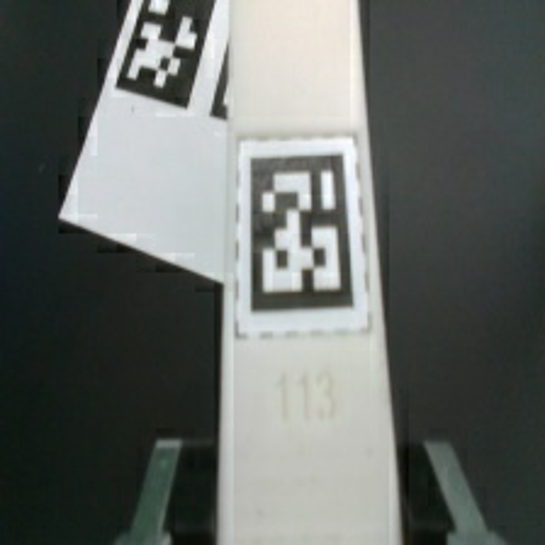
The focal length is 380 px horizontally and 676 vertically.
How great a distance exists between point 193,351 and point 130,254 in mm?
49

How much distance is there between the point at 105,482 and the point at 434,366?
14.6 centimetres

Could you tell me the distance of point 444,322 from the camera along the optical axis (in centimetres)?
16.6

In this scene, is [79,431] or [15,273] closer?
[79,431]

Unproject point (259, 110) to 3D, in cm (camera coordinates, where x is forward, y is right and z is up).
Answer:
(8.6, -0.4, 2.0)

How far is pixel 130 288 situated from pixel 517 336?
0.582ft

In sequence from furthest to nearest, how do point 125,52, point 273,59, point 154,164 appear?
point 125,52, point 154,164, point 273,59

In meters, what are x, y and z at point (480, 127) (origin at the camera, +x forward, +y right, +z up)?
(0.186, 0.099, 0.038)

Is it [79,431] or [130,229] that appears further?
[130,229]

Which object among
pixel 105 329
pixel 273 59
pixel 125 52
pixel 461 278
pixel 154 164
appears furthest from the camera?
pixel 125 52

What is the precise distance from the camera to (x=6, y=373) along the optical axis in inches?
7.60

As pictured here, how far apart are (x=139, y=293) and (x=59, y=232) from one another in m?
0.055

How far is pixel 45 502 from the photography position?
0.174m

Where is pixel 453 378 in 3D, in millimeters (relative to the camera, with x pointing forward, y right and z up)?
(160, 74, -26)

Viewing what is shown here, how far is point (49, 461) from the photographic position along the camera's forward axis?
178 mm

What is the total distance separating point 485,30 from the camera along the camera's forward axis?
19.9 centimetres

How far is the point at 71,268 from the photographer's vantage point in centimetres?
20.2

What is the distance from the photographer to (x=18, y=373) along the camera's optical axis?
19.2 cm

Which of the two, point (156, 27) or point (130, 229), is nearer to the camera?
point (130, 229)

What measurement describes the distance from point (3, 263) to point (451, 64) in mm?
246

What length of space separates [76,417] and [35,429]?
0.069 feet

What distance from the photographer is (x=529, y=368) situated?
0.157 metres

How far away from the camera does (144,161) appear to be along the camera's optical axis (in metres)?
0.212
